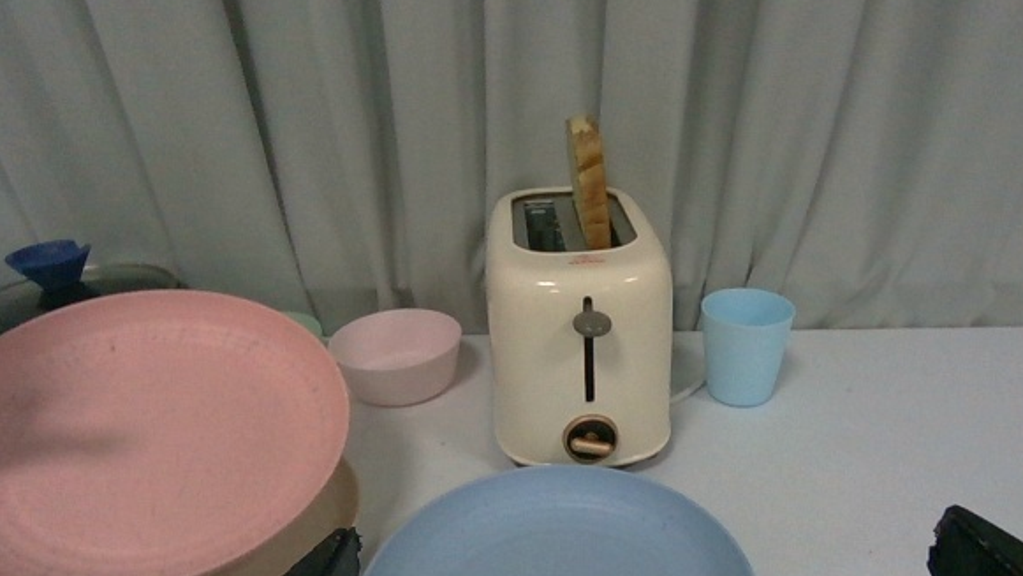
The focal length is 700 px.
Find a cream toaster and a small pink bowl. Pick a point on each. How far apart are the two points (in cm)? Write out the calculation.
Cream toaster: pixel (581, 317), depth ≈ 44.4 cm
Small pink bowl: pixel (397, 374), depth ≈ 59.0 cm
Gap across the image ≈ 15.5 cm
Depth gap = 59.0 - 44.4 = 14.6 cm
Straight-line distance = √(gap across the image² + depth gap²) = √(15.5² + 14.6²) = 21.3 cm
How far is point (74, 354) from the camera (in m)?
0.445
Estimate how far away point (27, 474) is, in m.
0.402
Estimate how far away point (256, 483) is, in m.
0.428
